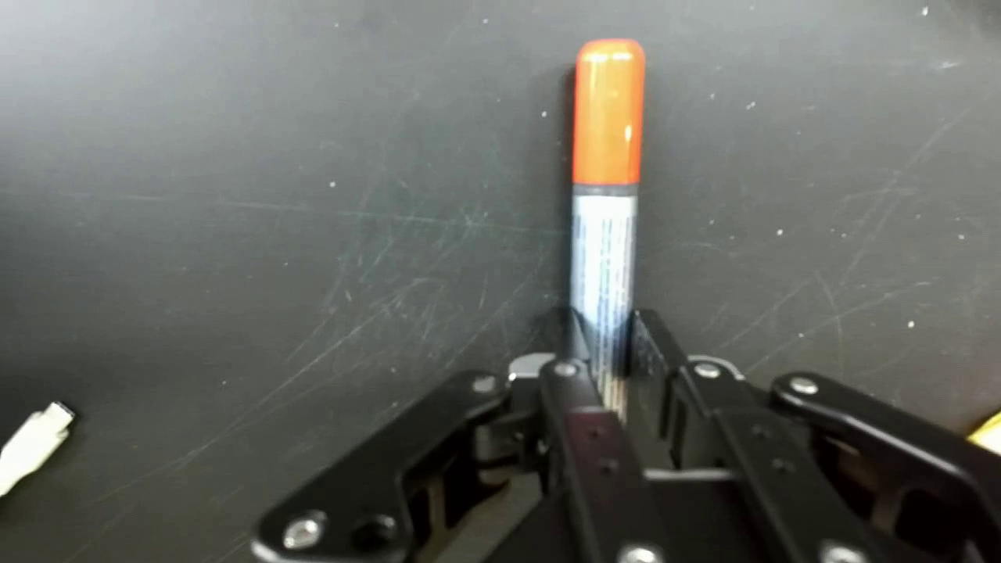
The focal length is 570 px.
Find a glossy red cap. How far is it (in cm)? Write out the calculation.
Position in the image: (609, 117)
Opposite edges: (606, 183), (611, 39)
Size in pixels = √((611 - 606)² + (183 - 39)²) = 144 px
Physical size ≈ 3.7 cm
Distance = focal length × physical size / size in pixels = 570 × 3.7 / 144 = 14.6 cm
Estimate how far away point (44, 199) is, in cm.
16.9
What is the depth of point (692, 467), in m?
0.124
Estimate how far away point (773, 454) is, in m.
0.093
